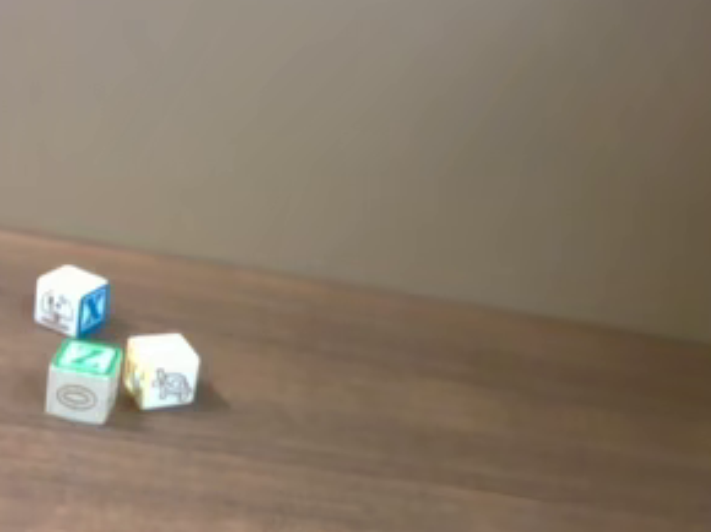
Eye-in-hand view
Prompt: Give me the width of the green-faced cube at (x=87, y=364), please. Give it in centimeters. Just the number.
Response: 3.4

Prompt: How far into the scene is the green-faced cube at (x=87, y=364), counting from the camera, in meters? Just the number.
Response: 0.403

